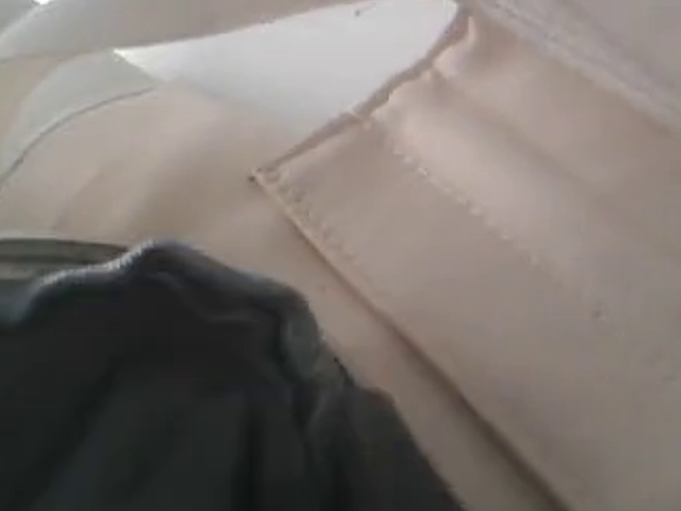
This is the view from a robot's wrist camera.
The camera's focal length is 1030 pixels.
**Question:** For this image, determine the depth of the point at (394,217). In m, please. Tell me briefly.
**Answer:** Roughly 0.165 meters.

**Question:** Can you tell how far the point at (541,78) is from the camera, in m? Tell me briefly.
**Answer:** Approximately 0.171 meters.

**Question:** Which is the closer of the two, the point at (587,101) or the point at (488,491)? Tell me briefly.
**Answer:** The point at (488,491) is in front.

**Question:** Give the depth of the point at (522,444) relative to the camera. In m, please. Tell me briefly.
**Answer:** It's 0.139 meters away.

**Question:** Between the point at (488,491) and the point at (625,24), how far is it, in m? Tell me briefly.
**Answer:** Around 0.074 meters, point to point.

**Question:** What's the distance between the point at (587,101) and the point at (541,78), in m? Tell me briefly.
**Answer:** Best guess: 0.010 meters.

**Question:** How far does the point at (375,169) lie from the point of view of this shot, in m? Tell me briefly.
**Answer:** I'd estimate 0.173 meters.

